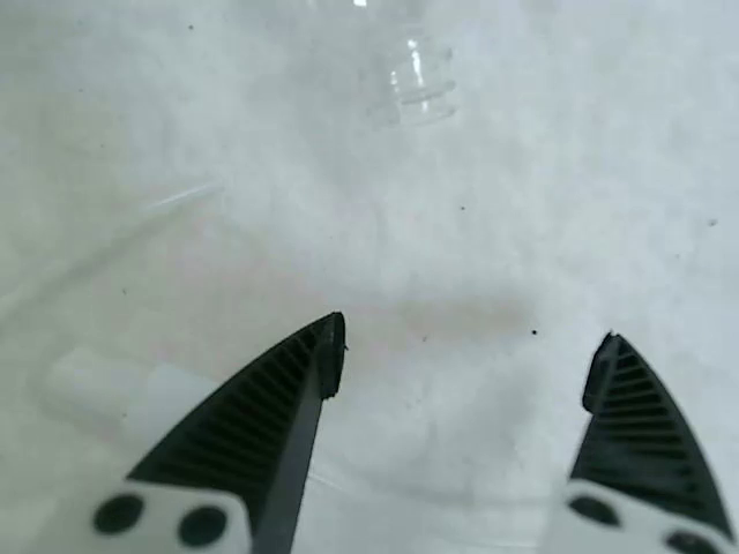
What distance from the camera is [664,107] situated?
0.471 ft

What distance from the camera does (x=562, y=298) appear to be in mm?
147

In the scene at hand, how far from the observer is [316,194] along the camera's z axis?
14.4cm

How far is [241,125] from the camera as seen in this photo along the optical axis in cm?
14.2

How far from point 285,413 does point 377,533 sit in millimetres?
71

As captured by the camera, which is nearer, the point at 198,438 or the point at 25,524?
the point at 198,438

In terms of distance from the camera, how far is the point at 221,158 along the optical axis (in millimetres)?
142

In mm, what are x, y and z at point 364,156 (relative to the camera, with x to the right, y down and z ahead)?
(-4, -33, 143)

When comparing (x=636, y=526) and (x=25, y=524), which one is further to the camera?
(x=25, y=524)

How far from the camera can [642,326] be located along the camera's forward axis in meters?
0.148

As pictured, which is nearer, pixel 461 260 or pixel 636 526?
pixel 636 526

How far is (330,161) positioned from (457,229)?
0.040 metres

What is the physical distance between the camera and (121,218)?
0.143 m

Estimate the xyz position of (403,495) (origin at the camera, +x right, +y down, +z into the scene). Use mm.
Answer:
(7, 62, 149)

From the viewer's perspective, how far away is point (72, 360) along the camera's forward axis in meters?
0.145

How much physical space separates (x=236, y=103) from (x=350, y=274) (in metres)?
0.056

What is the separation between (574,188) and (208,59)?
106 mm
